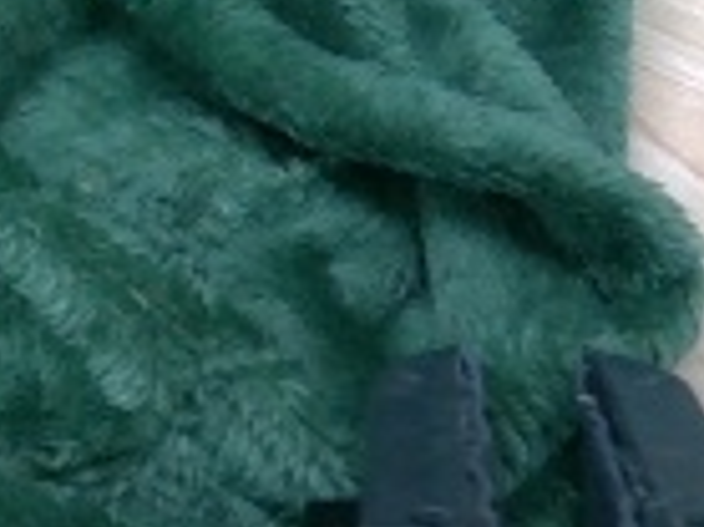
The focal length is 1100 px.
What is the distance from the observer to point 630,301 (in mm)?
95

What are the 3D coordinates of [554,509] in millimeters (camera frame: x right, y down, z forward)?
(17, 20, 88)

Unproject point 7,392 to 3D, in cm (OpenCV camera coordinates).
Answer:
(-2.7, 1.0, 8.9)

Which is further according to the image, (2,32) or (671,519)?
(2,32)

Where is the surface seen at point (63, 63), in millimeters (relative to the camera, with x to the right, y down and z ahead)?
(-35, -24, 142)

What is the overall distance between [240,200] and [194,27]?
0.105 ft

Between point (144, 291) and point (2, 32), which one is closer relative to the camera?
point (144, 291)

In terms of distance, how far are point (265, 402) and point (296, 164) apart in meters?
0.02

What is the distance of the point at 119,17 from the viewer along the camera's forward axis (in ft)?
0.47

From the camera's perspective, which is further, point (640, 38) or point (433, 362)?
point (640, 38)

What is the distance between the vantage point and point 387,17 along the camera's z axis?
0.12m

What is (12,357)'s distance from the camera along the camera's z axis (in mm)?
91

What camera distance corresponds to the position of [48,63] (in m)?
0.14

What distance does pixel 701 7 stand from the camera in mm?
142

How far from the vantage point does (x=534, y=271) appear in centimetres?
9.7

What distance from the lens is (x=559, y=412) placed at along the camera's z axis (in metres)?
0.09

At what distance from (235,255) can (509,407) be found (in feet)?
0.09

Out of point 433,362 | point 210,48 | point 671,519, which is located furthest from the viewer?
point 210,48

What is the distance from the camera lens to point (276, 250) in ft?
0.33

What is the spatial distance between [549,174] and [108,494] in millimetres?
44

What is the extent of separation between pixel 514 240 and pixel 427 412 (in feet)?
0.07

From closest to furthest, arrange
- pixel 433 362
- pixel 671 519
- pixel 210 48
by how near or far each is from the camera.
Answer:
pixel 671 519
pixel 433 362
pixel 210 48

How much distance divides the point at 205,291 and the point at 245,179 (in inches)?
0.47
